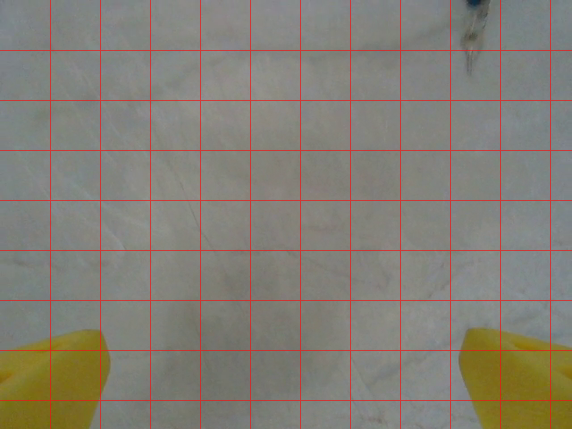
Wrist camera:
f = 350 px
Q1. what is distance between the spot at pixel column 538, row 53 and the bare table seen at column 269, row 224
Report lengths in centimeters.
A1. 21.2 cm

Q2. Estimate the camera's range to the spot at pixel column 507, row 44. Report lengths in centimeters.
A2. 22.9 cm

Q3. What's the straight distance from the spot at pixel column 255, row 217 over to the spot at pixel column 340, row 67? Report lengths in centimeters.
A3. 10.8 cm

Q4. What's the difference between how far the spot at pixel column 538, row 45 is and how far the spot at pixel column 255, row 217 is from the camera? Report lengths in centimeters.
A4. 3.7 cm

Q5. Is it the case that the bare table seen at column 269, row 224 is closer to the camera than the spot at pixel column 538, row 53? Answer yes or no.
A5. yes

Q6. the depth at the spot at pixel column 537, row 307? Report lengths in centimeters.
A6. 19.9 cm

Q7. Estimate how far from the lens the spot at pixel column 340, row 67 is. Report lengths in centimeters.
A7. 21.5 cm

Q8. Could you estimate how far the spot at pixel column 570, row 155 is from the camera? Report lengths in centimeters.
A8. 21.8 cm

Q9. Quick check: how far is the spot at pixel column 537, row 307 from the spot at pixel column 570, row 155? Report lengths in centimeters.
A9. 9.9 cm

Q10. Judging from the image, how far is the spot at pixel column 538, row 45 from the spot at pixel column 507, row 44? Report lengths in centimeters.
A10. 2.2 cm

